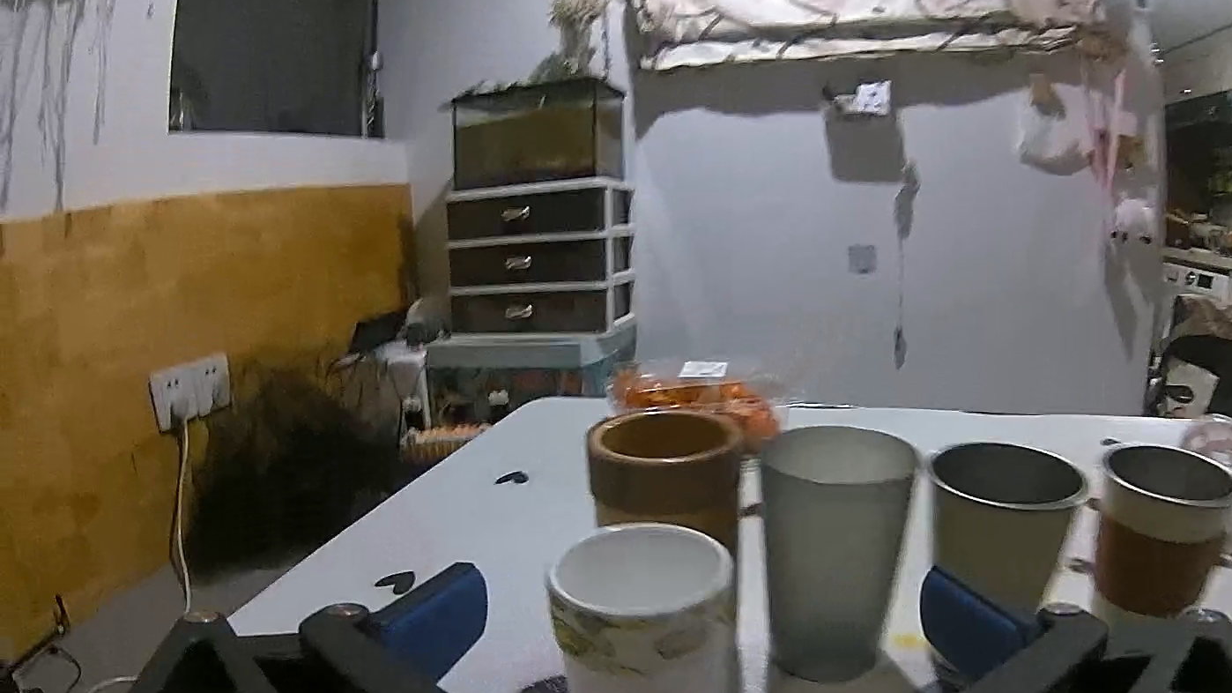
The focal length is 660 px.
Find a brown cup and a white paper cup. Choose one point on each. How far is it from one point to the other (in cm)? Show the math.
Brown cup: pixel (664, 479), depth ≈ 27.9 cm
White paper cup: pixel (641, 620), depth ≈ 20.0 cm
Gap across the image ≈ 3.7 cm
Depth gap = 27.9 - 20.0 = 7.9 cm
Total distance = sqrt(gap across the image^2 + depth gap^2) = sqrt(3.7^2 + 7.9^2) = 8.7 cm
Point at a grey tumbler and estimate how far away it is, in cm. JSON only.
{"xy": [831, 547], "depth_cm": 28.1}
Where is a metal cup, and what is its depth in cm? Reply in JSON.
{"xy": [1006, 531], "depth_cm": 26.5}
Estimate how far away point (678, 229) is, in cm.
132.7
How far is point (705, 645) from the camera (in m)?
0.212
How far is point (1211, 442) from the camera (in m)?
0.403
